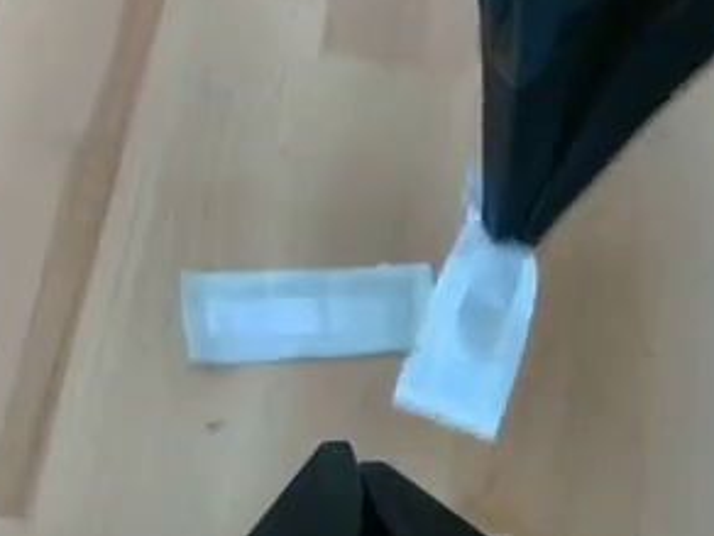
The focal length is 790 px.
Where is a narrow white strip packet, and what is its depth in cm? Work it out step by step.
Position in the image: (314, 312)
Opposite edges: (305, 270), (309, 358)
Apparent size = sqrt((309 - 305)**2 + (358 - 270)**2) = 88 px
True size ~ 2.2 cm
Depth = focal length * true size / apparent size = 790 * 2.2 / 88 = 19.8 cm
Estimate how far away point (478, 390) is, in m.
0.159
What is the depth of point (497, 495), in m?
0.176
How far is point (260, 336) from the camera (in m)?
0.182
